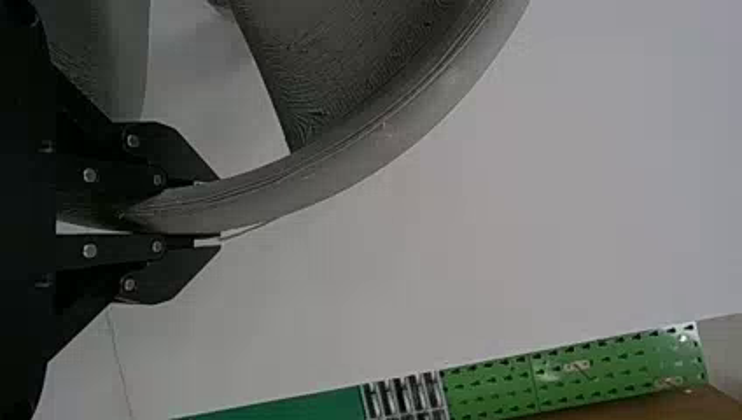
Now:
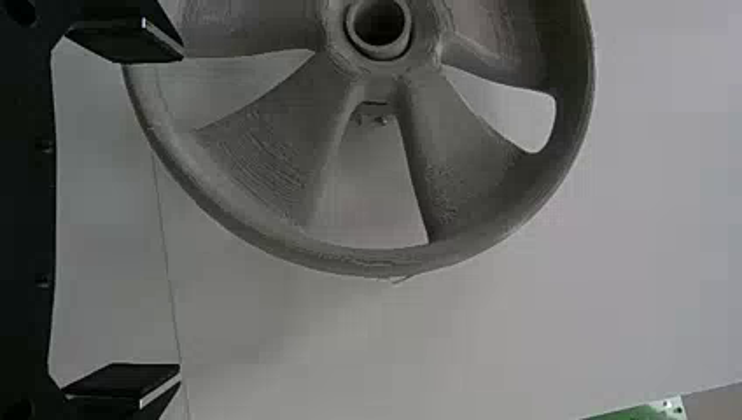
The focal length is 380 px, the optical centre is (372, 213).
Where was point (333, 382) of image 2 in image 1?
[246, 316]
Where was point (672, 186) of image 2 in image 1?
[635, 100]
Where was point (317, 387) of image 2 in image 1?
[231, 321]
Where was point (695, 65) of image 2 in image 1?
out of view
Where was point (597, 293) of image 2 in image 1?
[530, 227]
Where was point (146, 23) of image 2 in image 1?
moved
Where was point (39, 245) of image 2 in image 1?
on the gripper
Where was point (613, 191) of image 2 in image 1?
[559, 109]
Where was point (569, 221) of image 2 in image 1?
[503, 145]
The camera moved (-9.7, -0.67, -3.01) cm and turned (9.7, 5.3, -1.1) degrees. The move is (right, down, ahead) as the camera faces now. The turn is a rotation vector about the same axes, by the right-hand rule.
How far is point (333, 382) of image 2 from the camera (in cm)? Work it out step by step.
Same point in image 1: (246, 316)
Lens distortion: small
Without the rotation = (246, 316) rotated by (-9.7, -5.3, 1.1) degrees = (193, 392)
Disparity in x = 193 - 333 = -140 px
Pixels from centre = 193 - 372 = -179 px
Depth = (focal length * move right - pixels from centre * move ahead) / disparity = (380 * (-9.7) - (-179) * (-3.01)) / (-140) = (-3686 - 538.79) / (-140) = -4224.79 / (-140) = 30.2 cm
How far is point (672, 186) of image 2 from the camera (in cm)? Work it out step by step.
Same point in image 1: (635, 100)
Lens distortion: small
Without the rotation = (635, 100) rotated by (-9.7, -5.3, 1.1) degrees = (580, 176)
Disparity in x = 580 - 672 = -92 px
Pixels from centre = 580 - 372 = 208 px
Depth = (focal length * move right - pixels from centre * move ahead) / disparity = (380 * (-9.7) - 208 * (-3.01)) / (-92) = (-3686 - (-626.08)) / (-92) = -3059.92 / (-92) = 33.3 cm
